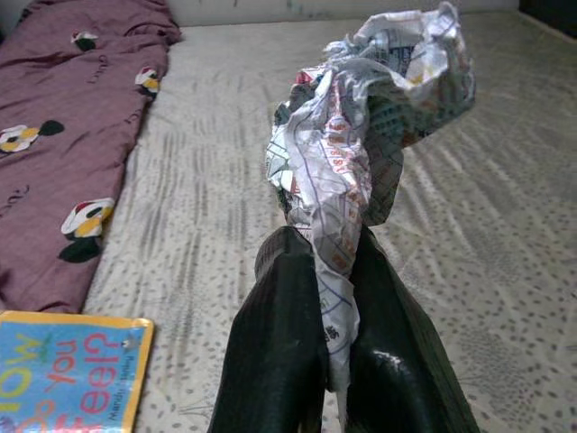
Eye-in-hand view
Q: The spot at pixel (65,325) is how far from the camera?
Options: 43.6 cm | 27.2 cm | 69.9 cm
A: 43.6 cm
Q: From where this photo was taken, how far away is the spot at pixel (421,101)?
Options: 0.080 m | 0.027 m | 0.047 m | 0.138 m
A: 0.080 m
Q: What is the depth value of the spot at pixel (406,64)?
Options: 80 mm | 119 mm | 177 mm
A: 80 mm
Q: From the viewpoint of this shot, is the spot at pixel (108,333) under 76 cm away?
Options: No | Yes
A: Yes
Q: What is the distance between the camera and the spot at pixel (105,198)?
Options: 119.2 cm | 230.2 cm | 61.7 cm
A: 61.7 cm
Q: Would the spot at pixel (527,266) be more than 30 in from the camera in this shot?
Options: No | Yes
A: No
